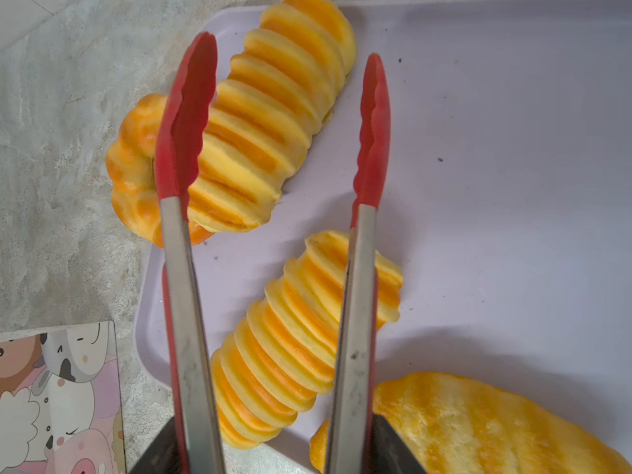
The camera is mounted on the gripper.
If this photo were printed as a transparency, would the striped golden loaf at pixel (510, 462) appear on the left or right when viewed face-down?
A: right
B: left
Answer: B
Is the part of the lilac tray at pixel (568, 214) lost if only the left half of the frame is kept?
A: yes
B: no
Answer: A
